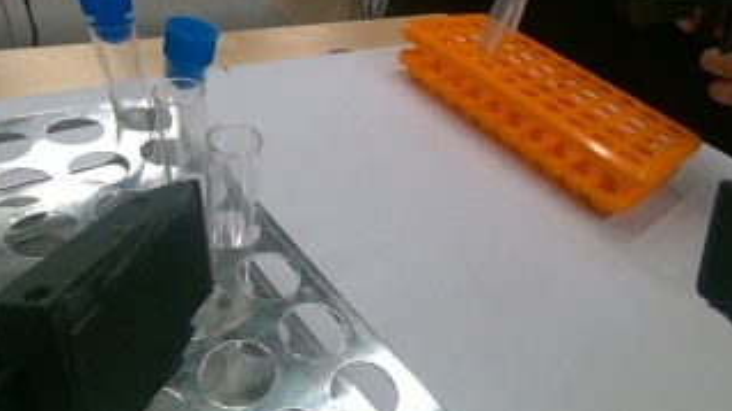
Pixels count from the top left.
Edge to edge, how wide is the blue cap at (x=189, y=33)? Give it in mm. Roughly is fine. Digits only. 15
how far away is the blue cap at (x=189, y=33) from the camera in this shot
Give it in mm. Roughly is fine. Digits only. 158
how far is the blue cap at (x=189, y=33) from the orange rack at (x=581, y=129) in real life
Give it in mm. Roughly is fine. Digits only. 279
